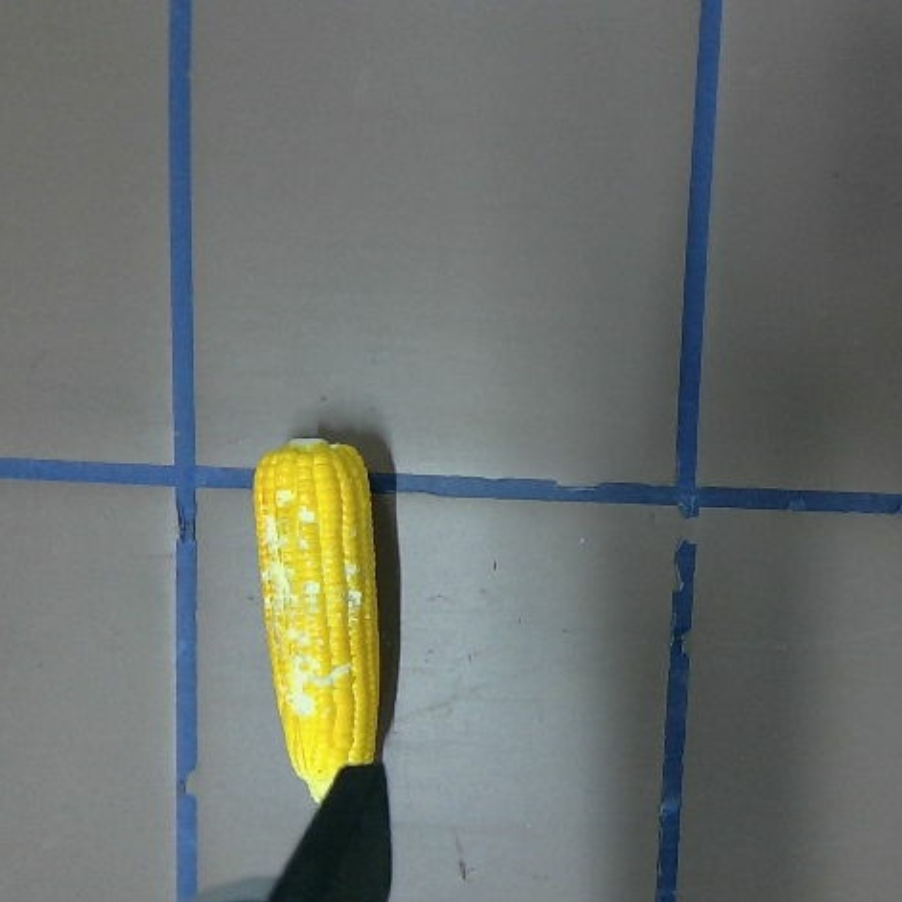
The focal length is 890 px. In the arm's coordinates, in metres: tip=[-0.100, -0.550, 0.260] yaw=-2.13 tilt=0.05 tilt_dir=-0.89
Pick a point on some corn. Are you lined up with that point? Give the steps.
Corn: pixel (313, 487)
Where the gripper would land: (605, 545)
Error right in the image: about -0.126 m
Error up in the image: about 0.036 m
Image right, in the arm's axes = (cos(yaw), sin(yaw)) = (cos(-2.13), sin(-2.13)) = (-0.531, -0.848)
Image up, in the arm's axes = (-sin(yaw), cos(yaw)) = (0.848, -0.531)
Move = error right * image right + error up * image up = -0.126 * (-0.531, -0.848) + 0.036 * (0.848, -0.531) = (0.097, 0.088) m
New position = tip + move = (-0.100, -0.550) + (0.097, 0.088) = (-0.003, -0.462) m
Length of the move = sqrt(0.097^2 + 0.088^2) = 0.131 m
Lined up (within 0.02 m)? 0.131 >= 0.02, so no
